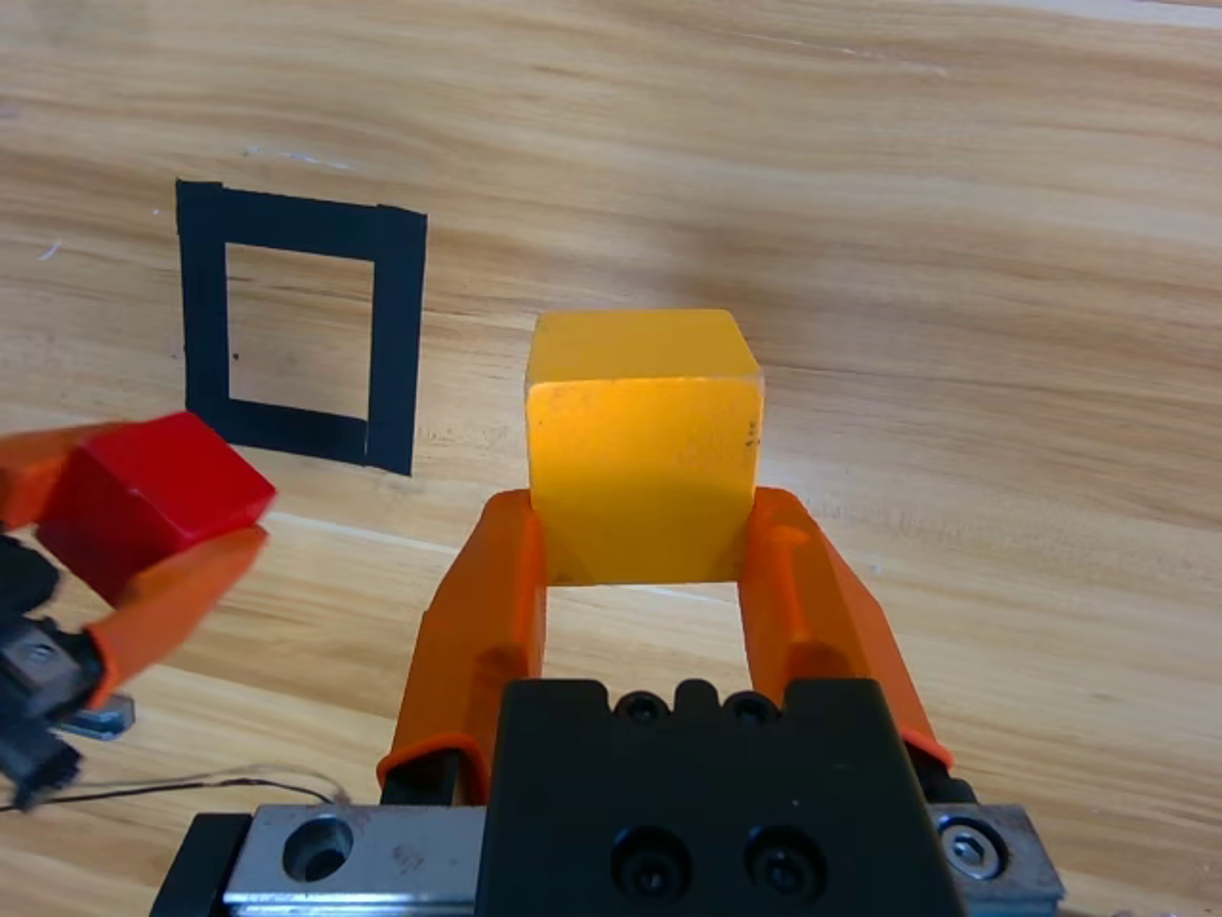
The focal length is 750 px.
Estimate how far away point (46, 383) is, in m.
0.322
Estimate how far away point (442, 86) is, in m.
0.260
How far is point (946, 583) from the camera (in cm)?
28.2
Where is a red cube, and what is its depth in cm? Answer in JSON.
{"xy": [155, 488], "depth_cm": 20.5}
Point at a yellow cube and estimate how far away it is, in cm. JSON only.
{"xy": [642, 400], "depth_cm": 12.5}
